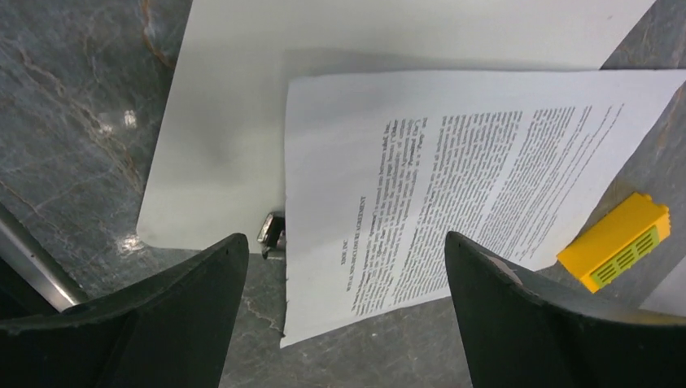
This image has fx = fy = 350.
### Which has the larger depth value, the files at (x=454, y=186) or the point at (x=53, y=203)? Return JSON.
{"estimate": "files at (x=454, y=186)"}

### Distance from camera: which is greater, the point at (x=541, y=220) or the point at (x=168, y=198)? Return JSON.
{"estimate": "point at (x=541, y=220)"}

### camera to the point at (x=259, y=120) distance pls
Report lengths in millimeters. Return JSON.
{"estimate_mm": 153}

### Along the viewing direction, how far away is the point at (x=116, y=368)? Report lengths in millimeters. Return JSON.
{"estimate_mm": 65}

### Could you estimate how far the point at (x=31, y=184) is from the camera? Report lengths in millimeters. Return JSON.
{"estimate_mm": 137}

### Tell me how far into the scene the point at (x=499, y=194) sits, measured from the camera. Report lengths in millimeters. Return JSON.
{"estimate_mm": 251}

